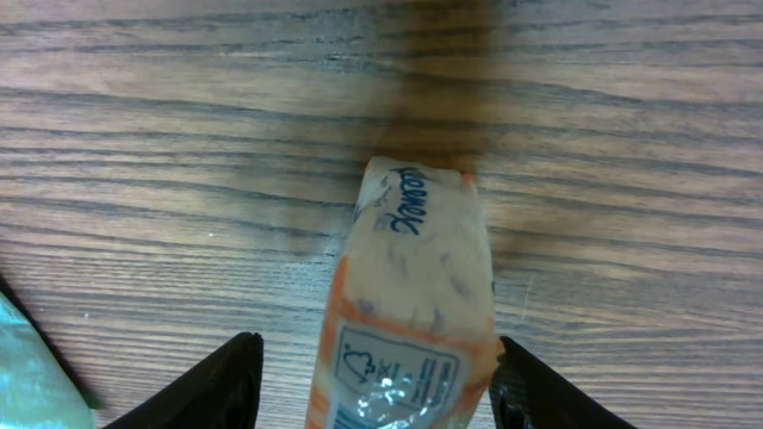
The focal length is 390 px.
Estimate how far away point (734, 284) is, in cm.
10.4
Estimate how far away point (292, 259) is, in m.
0.110
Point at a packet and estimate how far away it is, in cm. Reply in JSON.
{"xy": [409, 347], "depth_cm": 6.6}
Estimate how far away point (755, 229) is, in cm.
9.5
